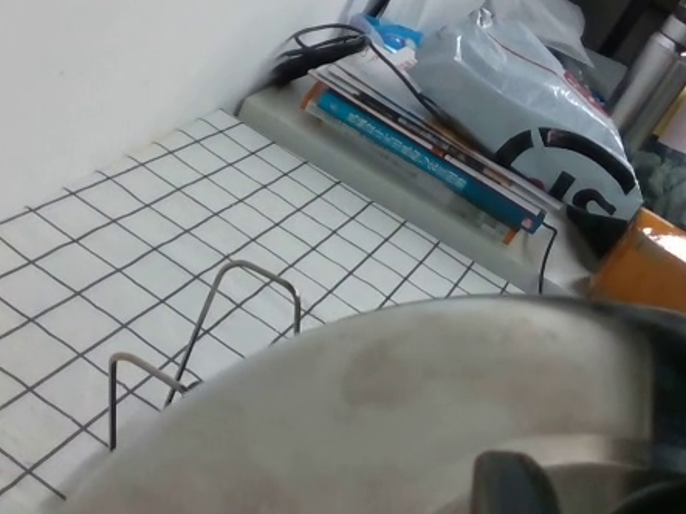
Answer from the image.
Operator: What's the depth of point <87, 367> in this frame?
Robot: 590 mm.
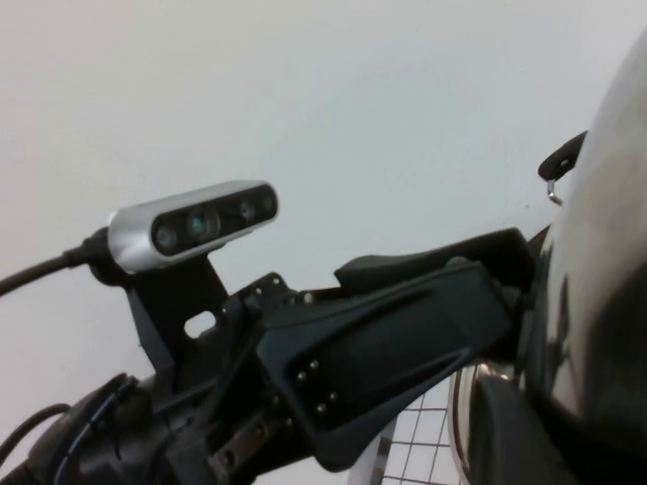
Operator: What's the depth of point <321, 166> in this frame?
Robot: 651 mm.
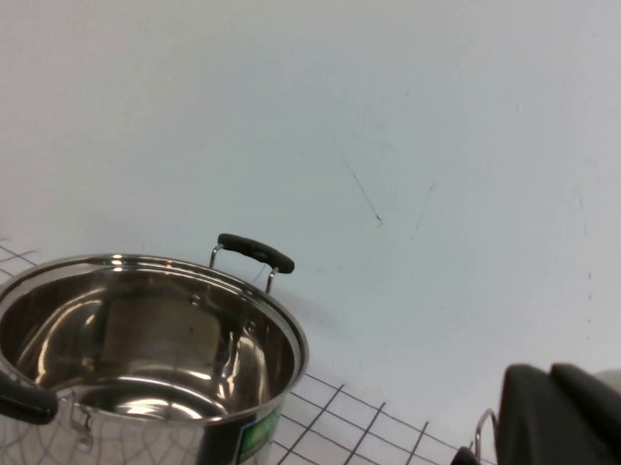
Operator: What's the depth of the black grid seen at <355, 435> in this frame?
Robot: 587 mm.
